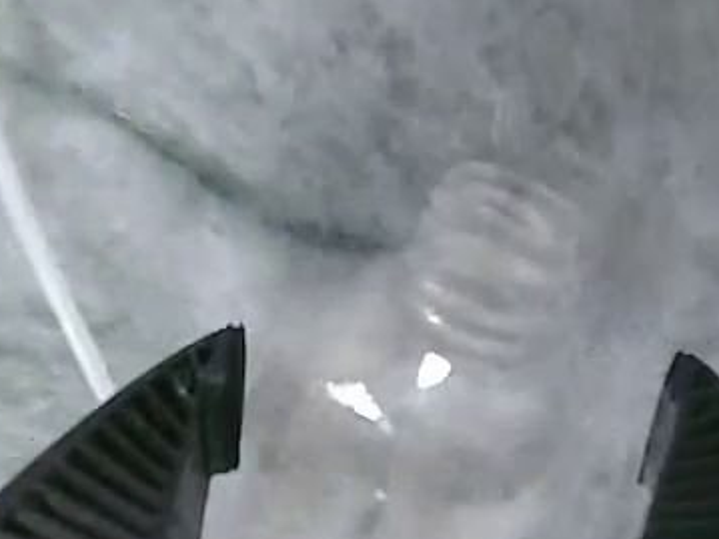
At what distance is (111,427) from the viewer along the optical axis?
10.7 cm

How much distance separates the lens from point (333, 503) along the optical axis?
0.532ft

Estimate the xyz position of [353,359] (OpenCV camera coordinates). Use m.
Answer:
(-0.001, 0.015, 0.148)

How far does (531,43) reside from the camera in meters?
0.124

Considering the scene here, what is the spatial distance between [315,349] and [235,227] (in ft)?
0.081

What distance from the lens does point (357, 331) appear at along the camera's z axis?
0.145 meters

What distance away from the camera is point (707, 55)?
0.125 metres

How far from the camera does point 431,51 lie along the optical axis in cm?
12.5

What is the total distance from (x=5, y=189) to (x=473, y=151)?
0.231 feet

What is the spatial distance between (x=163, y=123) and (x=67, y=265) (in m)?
0.029

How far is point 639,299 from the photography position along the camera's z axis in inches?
5.59

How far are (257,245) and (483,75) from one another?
43mm

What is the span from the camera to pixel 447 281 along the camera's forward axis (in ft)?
0.462

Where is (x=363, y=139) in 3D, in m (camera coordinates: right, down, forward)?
(0.001, -0.019, 0.131)

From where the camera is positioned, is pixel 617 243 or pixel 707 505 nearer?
pixel 707 505

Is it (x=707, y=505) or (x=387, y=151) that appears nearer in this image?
(x=707, y=505)

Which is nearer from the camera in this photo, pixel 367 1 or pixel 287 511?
pixel 367 1

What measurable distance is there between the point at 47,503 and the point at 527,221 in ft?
0.255

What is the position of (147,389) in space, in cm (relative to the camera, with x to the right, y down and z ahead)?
(-2.7, 1.5, 11.4)

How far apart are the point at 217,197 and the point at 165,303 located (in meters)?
0.021

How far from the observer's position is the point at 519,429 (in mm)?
153
